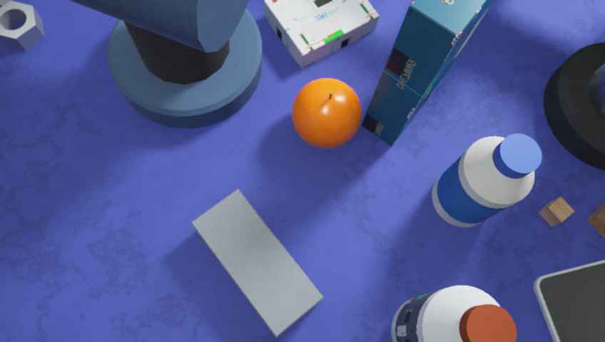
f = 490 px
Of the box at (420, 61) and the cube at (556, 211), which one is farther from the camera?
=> the cube
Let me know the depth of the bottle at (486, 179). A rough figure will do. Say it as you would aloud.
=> thirty-six centimetres
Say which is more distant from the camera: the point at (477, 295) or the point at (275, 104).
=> the point at (275, 104)
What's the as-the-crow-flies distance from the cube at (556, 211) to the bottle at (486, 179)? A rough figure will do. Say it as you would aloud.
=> twelve centimetres
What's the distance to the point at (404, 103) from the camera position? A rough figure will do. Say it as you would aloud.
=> forty centimetres
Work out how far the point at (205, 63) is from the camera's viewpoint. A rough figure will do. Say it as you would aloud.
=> forty-two centimetres
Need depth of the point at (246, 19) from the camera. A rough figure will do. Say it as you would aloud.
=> forty-seven centimetres
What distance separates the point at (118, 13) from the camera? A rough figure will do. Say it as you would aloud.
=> thirty-four centimetres
